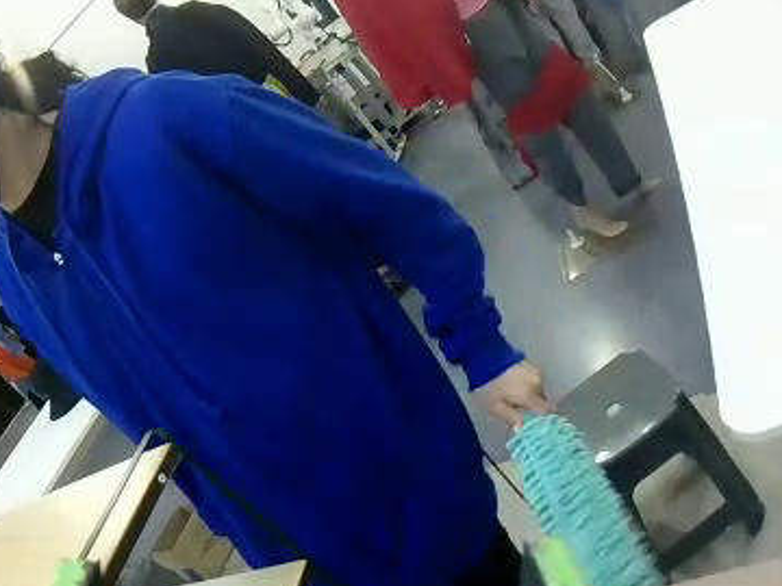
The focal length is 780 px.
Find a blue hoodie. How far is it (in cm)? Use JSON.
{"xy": [209, 300], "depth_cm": 77.4}
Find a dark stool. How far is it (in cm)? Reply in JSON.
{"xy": [635, 419], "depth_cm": 134.6}
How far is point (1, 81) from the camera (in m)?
0.73
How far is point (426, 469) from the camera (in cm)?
90.1
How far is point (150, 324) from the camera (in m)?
0.79
